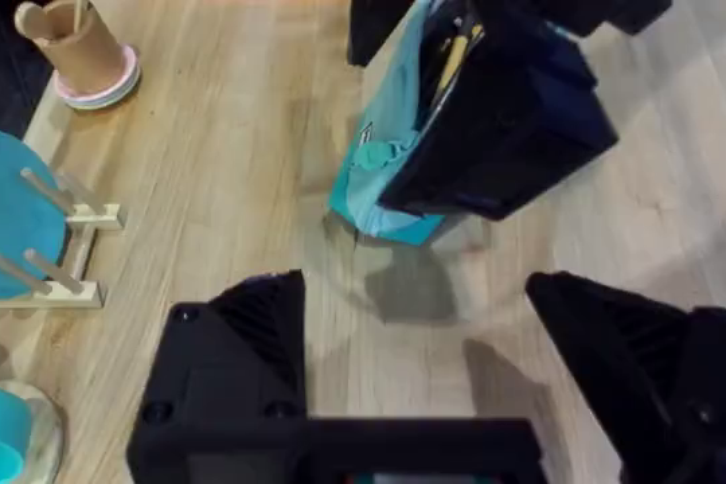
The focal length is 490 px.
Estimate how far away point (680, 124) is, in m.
0.373
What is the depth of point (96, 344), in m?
0.350
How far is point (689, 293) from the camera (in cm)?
31.3
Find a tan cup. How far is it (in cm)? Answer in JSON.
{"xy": [85, 55], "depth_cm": 41.7}
